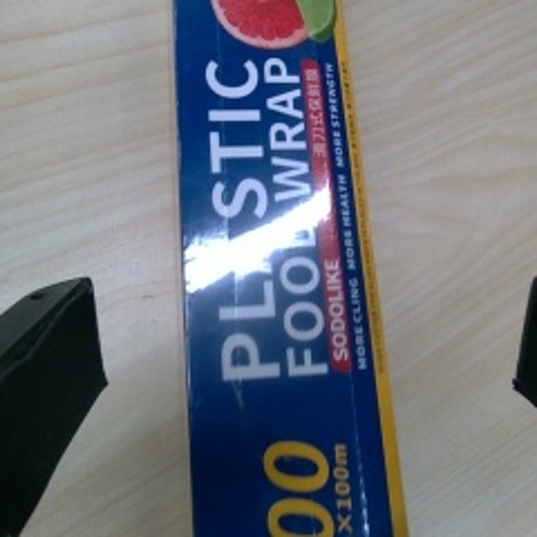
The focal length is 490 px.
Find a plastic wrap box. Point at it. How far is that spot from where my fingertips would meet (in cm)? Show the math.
Where the fingertips would meet: pixel (303, 300), depth ≈ 11.4 cm
Plastic wrap box: pixel (280, 291), depth ≈ 11.9 cm
Forward = object depth - fingertip depth = 11.9 - 11.4 = 0.5 cm
Right of the fingertips ≈ -0.5 cm
Down from the fingertips ≈ -0.2 cm
Straight-line distance = √(forward² + right² + down²) = √(0.5² + (-0.5)² + (-0.2)²) = 0.7 cm
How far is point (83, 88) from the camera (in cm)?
17.6
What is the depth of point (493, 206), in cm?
20.3
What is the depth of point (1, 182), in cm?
16.3
